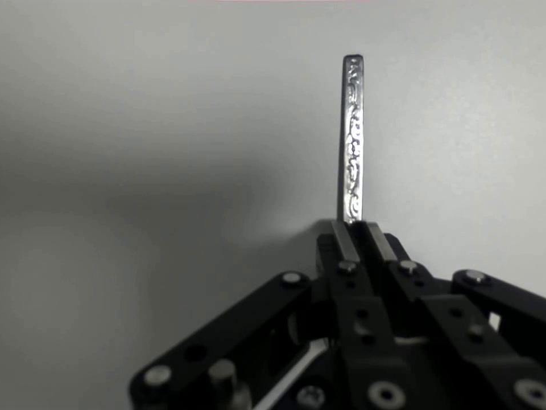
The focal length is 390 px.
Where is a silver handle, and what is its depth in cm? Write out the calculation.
Position in the image: (352, 143)
Edges: (349, 222), (353, 55)
Apparent span = √((353 − 349)² + (222 − 55)²) = 167 px
Real span ≈ 7.1 cm
Distance = focal length × real span / apparent span = 390 × 7.1 / 167 = 16.6 cm
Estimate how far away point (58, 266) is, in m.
0.176
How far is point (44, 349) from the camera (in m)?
0.181
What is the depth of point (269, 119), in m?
0.167
